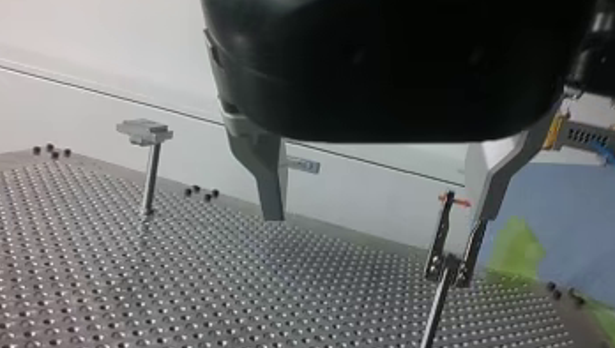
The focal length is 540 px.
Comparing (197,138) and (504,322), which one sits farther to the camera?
(197,138)

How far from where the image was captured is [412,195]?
1207mm

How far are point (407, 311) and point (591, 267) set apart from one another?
55.0 centimetres

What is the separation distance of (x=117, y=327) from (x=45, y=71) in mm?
1133

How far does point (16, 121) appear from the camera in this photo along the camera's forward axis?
1.404m

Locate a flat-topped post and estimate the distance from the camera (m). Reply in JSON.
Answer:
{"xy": [152, 172], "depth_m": 0.665}

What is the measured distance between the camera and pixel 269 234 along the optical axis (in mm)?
697

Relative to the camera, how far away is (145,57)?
154.4cm

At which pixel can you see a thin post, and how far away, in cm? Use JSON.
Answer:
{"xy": [433, 313], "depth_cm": 36.8}

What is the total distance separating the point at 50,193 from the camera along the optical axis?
0.672m

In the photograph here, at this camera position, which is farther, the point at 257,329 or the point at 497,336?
the point at 497,336

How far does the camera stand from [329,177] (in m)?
1.244

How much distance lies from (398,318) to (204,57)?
1.146 metres

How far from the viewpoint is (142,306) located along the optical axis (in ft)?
1.512

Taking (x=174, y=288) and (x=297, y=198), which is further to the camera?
(x=297, y=198)

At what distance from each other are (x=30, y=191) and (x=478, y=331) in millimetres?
539

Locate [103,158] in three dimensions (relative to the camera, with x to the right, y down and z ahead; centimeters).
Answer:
(-50.5, -3.9, 136.7)

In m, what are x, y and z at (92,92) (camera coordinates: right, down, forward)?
(-0.517, -0.196, 1.340)

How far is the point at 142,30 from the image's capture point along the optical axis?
1531 mm
